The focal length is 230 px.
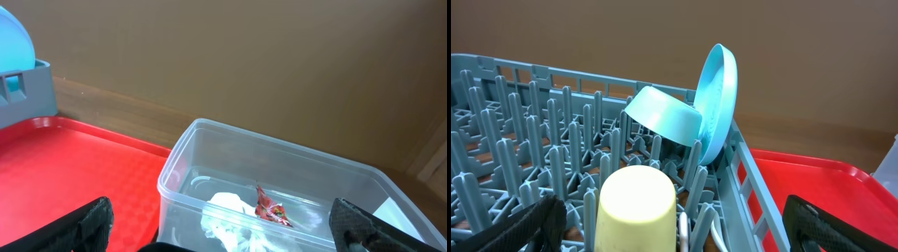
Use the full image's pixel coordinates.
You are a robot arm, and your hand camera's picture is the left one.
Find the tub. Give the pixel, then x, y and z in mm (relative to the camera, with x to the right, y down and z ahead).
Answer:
[162, 184], at (-57, 57, 220)

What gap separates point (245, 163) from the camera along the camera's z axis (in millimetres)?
385

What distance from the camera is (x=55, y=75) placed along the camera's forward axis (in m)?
0.63

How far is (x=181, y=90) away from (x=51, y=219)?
404mm

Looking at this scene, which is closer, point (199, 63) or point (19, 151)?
point (19, 151)

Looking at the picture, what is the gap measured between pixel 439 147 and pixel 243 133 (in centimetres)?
52.0

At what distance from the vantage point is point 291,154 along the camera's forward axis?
1.187ft

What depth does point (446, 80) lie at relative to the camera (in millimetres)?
503

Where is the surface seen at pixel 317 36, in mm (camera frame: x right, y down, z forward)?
(215, -198, 505)

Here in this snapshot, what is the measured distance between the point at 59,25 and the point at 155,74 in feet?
0.89

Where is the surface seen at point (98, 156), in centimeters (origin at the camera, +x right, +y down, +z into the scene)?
(-20.7, 5.3, 38.0)

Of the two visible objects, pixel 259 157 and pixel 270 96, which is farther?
pixel 270 96

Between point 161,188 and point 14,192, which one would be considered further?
point 14,192

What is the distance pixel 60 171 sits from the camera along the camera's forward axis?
0.33 meters

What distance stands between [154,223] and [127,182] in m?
0.09

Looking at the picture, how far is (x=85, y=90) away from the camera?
1.948ft

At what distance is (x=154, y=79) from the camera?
0.60 meters

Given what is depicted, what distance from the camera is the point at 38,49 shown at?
60.6 centimetres
